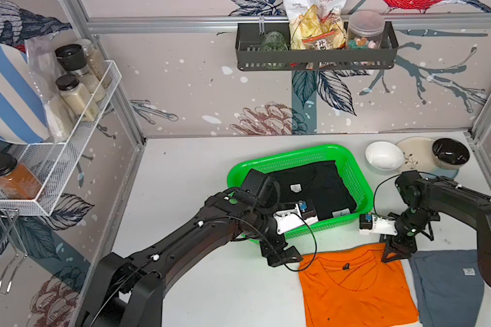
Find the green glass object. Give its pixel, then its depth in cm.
(274, 39), 91.6 cm
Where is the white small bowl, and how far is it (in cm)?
(384, 155), 113.0 cm
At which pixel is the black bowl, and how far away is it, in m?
(448, 153), 1.130 m
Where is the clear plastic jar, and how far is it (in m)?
(366, 26), 0.839 m
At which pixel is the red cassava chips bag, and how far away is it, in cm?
(317, 20), 84.1 cm
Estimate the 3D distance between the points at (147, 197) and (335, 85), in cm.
69.0
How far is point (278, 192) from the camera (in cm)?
73.0
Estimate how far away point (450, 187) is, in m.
0.71
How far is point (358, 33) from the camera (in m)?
0.83
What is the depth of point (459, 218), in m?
0.65
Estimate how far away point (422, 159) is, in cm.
115.4
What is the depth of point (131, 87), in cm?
111.3
